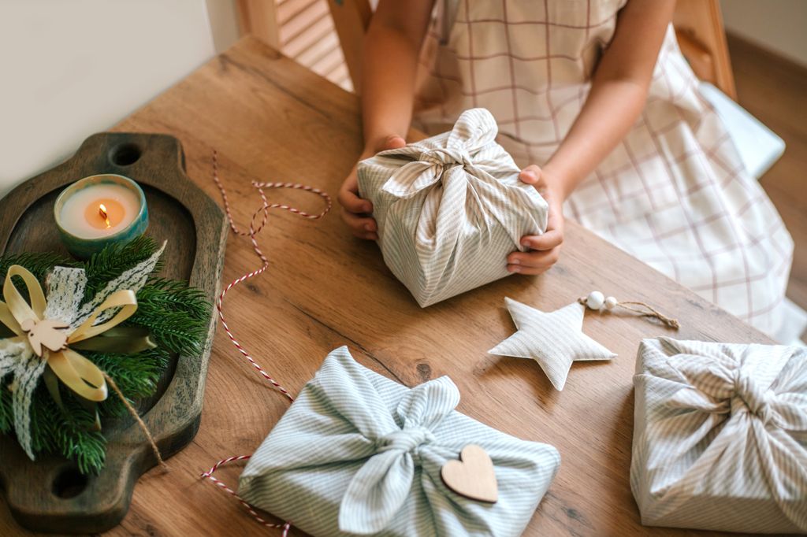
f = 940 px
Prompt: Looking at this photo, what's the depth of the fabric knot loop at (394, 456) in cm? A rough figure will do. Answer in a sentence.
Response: The distance from the camera to the fabric knot loop at (394, 456) is 66 cm.

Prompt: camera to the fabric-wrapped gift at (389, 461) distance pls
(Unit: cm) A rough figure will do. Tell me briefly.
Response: The fabric-wrapped gift at (389, 461) sits 66 cm from the camera.

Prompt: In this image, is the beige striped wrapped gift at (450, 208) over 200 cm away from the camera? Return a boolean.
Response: False

